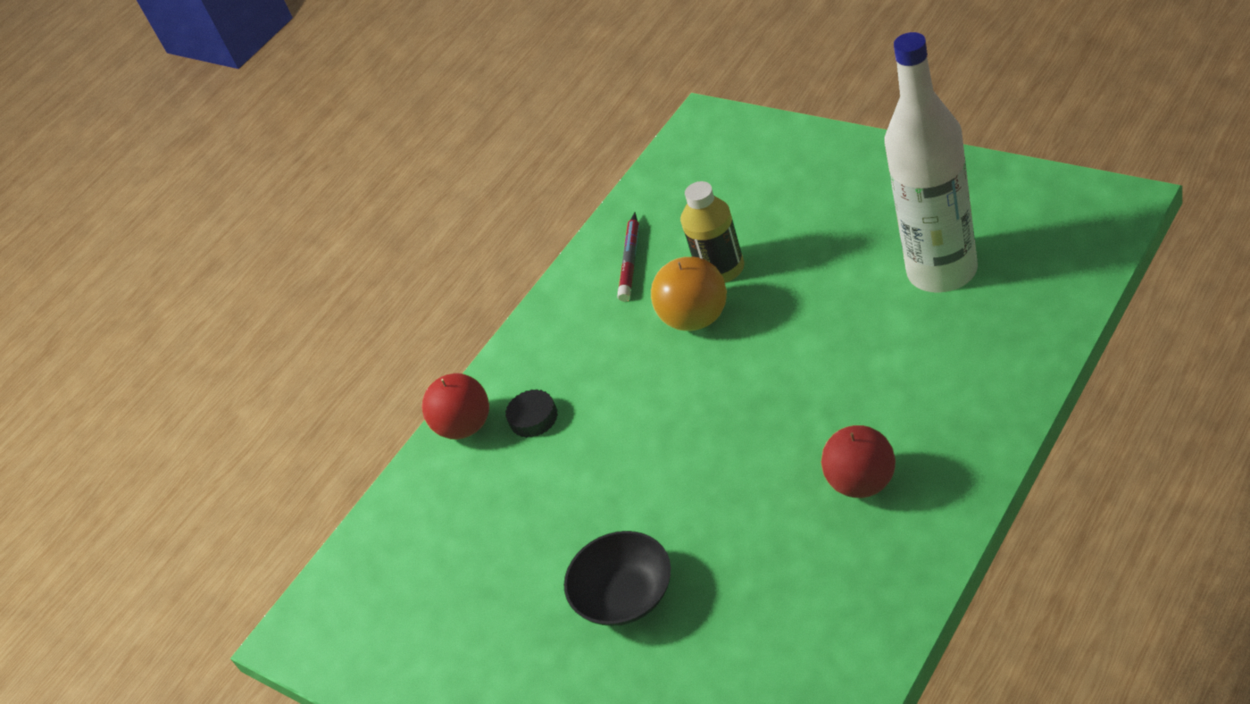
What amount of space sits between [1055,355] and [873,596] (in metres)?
0.330

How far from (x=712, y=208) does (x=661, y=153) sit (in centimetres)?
27.0

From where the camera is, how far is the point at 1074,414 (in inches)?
95.91

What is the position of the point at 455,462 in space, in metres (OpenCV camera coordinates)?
(-0.182, 0.119, 1.611)

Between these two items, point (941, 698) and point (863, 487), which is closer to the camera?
point (863, 487)

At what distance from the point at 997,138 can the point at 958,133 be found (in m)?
1.524

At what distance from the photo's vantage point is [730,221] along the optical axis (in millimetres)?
1651

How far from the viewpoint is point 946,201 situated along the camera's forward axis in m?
1.508

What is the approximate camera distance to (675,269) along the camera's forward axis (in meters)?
1.616

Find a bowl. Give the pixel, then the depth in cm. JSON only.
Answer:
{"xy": [617, 578], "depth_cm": 144.7}

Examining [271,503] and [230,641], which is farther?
[271,503]

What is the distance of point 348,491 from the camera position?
273.2 centimetres

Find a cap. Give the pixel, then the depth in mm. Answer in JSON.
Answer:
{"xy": [531, 413], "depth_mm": 1608}

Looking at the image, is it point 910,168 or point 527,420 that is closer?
point 910,168

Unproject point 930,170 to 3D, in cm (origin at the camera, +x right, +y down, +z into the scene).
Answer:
(30.2, -17.9, 147.7)

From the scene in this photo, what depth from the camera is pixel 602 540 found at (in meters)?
1.453

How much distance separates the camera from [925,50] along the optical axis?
1.411 metres

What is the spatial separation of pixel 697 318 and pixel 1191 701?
980 millimetres

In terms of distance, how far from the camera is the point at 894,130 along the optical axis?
1477 mm
